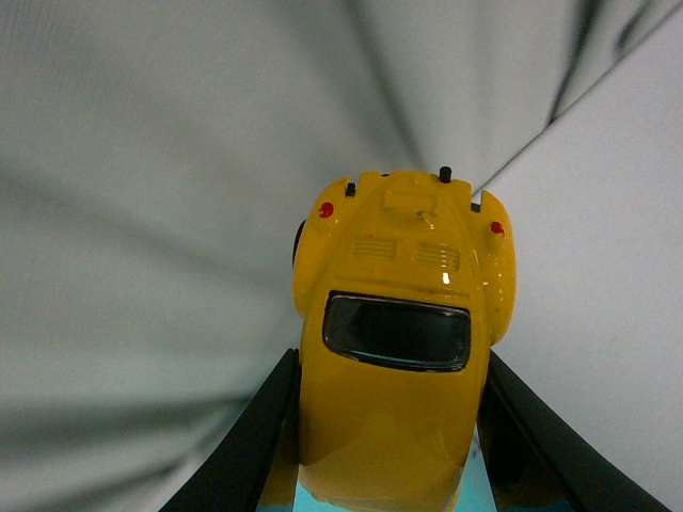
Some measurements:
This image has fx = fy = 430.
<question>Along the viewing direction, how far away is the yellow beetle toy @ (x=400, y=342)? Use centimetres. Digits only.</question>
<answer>7.7</answer>
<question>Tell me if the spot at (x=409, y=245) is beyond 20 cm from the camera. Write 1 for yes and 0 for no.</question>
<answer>0</answer>
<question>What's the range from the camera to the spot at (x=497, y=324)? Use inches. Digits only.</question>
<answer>3.3</answer>
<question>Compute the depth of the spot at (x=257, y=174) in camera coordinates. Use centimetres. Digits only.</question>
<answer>19.9</answer>
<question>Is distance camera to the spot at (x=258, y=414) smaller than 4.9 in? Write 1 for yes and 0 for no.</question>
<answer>1</answer>
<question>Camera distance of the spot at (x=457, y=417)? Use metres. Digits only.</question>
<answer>0.077</answer>
